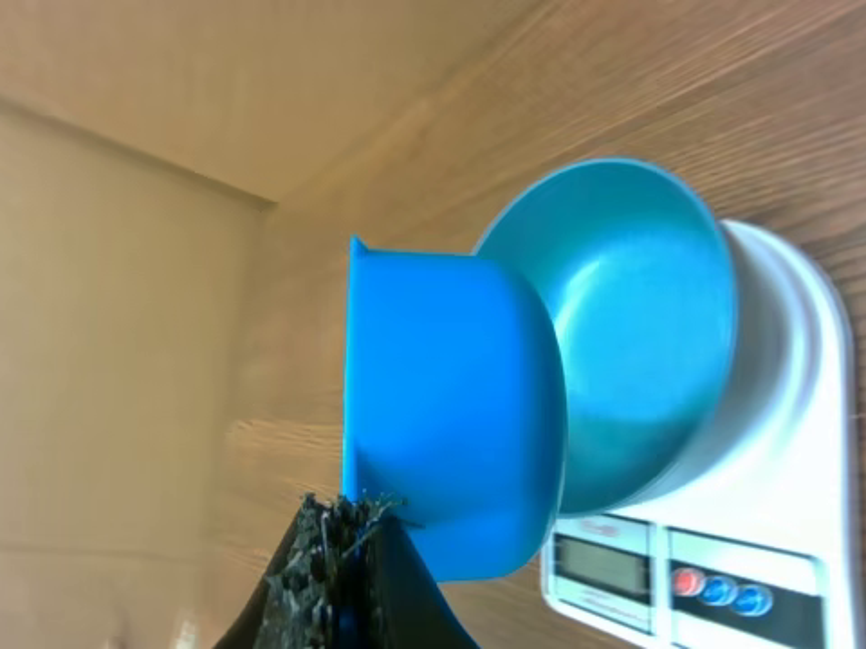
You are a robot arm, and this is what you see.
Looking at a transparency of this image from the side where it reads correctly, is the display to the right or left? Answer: right
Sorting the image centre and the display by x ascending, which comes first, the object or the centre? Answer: the centre
